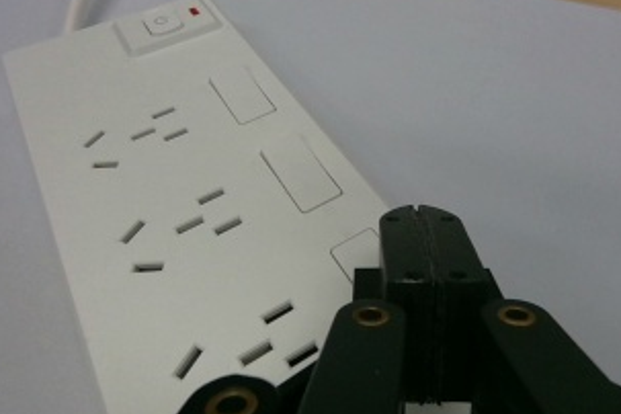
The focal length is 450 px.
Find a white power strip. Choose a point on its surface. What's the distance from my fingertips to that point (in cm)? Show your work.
Where the fingertips would meet: at (411, 240), depth ~ 11.2 cm
White power strip: at (216, 210), depth ~ 12.9 cm
Ahead = object depth - fingertip depth = 12.9 - 11.2 = 1.7 cm
Right of the fingertips ~ -5.5 cm
Down from the fingertips ~ -0.8 cm
Distance = sqrt(ahead**2 + right**2 + down**2) = sqrt(1.7**2 + (-5.5)**2 + (-0.8)**2) = 5.8 cm
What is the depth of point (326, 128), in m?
0.185
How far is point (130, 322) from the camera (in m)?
0.110
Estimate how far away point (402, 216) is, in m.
0.111
